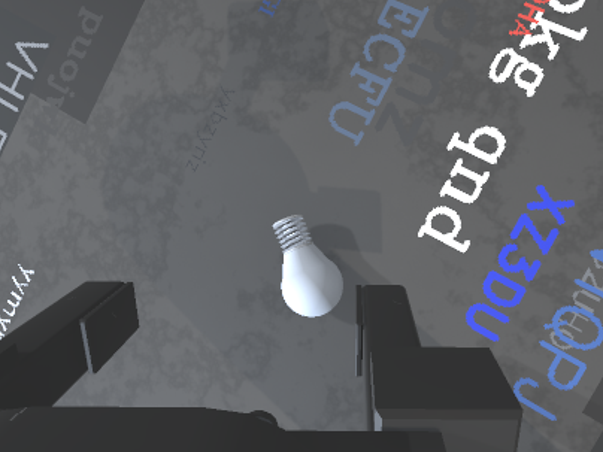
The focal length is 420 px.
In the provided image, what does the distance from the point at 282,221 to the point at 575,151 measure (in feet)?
0.402

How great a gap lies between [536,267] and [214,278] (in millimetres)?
145

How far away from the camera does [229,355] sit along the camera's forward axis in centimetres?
20.7

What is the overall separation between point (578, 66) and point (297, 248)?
13.6cm

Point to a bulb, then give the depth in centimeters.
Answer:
(306, 270), 17.0 centimeters

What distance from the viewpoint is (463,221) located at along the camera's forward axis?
0.172m

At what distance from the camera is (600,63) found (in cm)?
15.5

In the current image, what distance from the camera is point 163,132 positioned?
22.3 cm

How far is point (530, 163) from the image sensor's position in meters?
0.163

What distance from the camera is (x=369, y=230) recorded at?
0.186 meters

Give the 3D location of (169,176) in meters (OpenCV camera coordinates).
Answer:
(-0.064, -0.024, 0.221)

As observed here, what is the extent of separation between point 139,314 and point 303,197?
0.335ft

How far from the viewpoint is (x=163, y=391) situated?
218mm

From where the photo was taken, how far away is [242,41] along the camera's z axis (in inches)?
8.27

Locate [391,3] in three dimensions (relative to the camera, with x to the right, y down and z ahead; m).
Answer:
(0.041, -0.100, 0.186)
